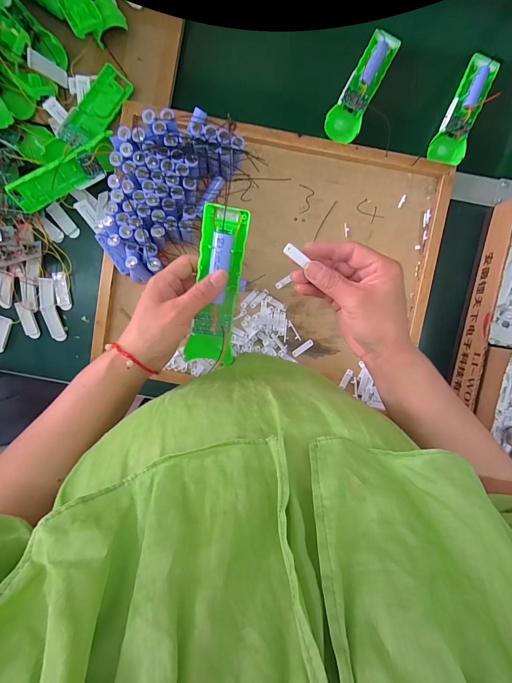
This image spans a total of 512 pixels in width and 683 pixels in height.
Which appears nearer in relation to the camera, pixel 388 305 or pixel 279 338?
pixel 388 305

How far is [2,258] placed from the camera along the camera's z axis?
0.475 m

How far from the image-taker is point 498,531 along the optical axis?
0.519 ft

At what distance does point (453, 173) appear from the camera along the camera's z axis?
1.555ft

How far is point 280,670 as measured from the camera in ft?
0.408

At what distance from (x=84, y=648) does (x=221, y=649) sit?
0.052 metres

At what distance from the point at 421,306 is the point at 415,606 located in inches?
17.01

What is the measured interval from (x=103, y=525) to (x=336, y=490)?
128mm

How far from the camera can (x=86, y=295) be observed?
0.505m

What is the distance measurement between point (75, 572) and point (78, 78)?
615mm

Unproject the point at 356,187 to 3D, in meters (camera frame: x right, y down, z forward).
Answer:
(0.158, -0.242, 0.490)

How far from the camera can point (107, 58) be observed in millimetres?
478

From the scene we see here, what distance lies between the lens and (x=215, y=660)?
12.2cm

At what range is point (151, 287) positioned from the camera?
0.948ft

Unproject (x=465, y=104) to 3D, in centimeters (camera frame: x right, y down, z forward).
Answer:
(31.7, -35.9, 47.4)

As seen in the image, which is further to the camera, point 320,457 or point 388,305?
point 388,305

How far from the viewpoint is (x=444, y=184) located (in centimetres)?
47.9

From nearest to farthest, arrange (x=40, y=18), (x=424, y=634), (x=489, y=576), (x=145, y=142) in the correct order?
1. (x=424, y=634)
2. (x=489, y=576)
3. (x=145, y=142)
4. (x=40, y=18)

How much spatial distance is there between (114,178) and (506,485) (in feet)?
1.864

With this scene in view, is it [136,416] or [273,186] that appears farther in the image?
[273,186]

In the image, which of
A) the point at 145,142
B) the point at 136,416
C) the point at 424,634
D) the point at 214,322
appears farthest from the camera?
the point at 145,142

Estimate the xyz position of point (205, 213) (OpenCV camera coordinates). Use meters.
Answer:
(-0.047, -0.119, 0.291)

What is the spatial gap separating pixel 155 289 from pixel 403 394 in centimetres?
24.9
